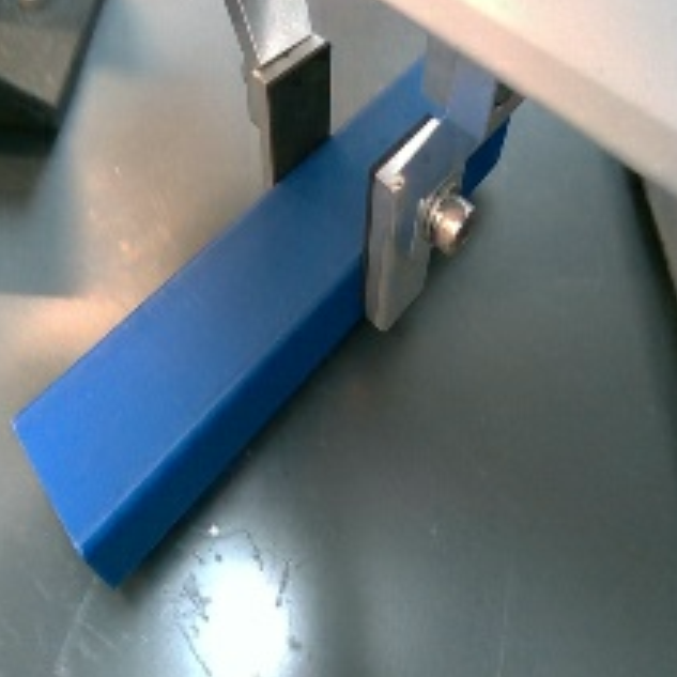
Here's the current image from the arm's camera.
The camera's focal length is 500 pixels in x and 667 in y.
The distance of the surface at (43, 316) from the surface at (97, 171) is about 5 cm.
The distance of the surface at (113, 418) from the surface at (75, 405) is about 1 cm.
The distance of the surface at (322, 245) from the surface at (149, 216) is about 6 cm.
